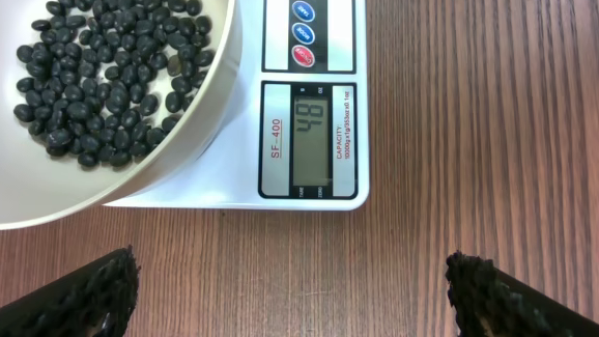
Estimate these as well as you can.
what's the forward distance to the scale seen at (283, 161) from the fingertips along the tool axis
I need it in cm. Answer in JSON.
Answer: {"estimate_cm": 9.8}
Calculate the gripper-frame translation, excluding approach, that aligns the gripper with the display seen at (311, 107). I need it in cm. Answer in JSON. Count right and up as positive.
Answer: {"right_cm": 0.6, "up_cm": 0.9}
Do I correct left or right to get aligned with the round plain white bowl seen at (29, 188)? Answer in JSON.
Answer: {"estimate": "left"}
